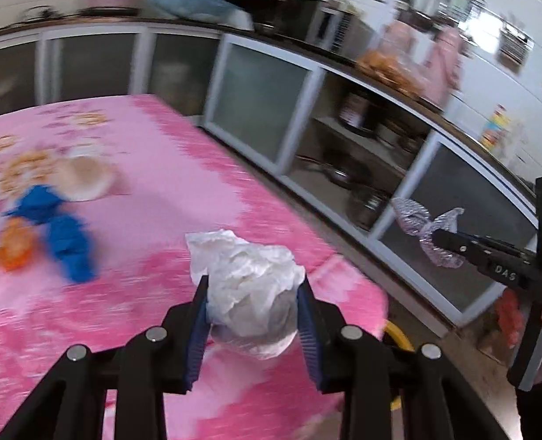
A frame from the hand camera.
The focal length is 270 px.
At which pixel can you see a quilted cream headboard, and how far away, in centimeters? no quilted cream headboard in this image
Please tell me the depth of the crumpled white paper ball seen at (248,269) as seen from the camera. [centimeters] ~10.6 cm
